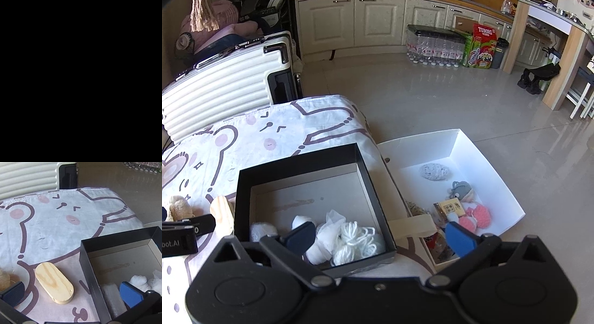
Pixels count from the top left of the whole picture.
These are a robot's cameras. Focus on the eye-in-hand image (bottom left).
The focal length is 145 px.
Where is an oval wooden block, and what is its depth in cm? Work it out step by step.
Position in the image: (54, 283)
Endpoints: (45, 290), (63, 274)
Size in pixels = sqrt((63 - 45)**2 + (290 - 274)**2) = 24 px
Real size ~ 4.6 cm
Distance = focal length * real size / size in pixels = 145 * 4.6 / 24 = 27.8 cm
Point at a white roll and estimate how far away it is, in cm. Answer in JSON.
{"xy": [113, 296], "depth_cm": 22.9}
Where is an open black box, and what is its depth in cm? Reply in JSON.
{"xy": [119, 238], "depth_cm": 29.3}
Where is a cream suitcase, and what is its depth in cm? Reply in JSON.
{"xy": [11, 172], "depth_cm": 38.4}
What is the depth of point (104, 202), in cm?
45.4
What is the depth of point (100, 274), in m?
0.296
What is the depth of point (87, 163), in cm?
113.1
